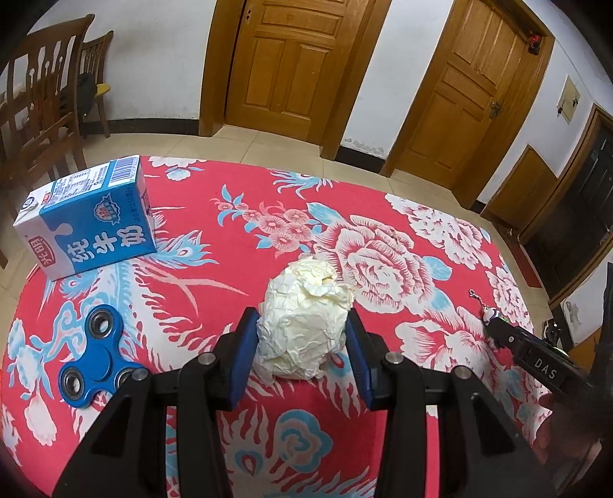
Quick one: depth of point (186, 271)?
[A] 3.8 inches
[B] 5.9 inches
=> B
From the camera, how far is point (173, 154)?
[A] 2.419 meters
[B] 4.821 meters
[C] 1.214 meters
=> C
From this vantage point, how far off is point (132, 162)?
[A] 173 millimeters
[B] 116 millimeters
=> B
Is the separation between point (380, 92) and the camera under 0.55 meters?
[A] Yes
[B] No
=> B
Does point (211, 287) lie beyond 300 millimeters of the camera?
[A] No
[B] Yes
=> A
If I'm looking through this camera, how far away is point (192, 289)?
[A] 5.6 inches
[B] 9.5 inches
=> A
